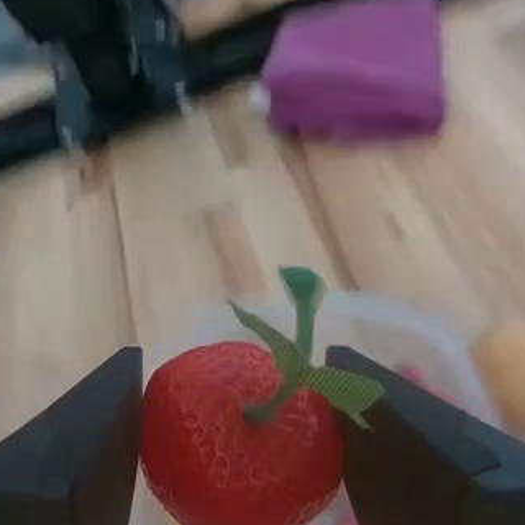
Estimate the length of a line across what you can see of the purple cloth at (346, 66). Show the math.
True span ≈ 12.9 cm
Edge pixels: (262, 73), (440, 59)
Span in pixels = sqrt((440 - 262)^2 + (73 - 59)^2) = 179 px
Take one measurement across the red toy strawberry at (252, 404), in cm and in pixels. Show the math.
True span ≈ 3.6 cm
Edge pixels: (202, 346), (332, 498)
Span in pixels = sqrt((332 - 202)^2 + (498 - 346)^2) = 200 px
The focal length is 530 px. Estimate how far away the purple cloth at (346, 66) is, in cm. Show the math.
Distance from the camera = focal length * true span / span in pixels = 530 * 12.9 / 179 = 38.2 cm
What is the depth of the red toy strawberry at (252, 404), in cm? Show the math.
Distance from the camera = focal length * true span / span in pixels = 530 * 3.6 / 200 = 9.5 cm
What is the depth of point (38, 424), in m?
0.072
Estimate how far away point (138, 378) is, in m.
0.093
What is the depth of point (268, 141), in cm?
42.5
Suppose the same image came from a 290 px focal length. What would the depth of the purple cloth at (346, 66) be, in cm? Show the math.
Distance from the camera = focal length * true span / span in pixels = 290 * 12.9 / 179 = 20.9 cm
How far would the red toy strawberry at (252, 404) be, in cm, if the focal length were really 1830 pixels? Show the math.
Distance from the camera = focal length * true span / span in pixels = 1830 * 3.6 / 200 = 32.9 cm
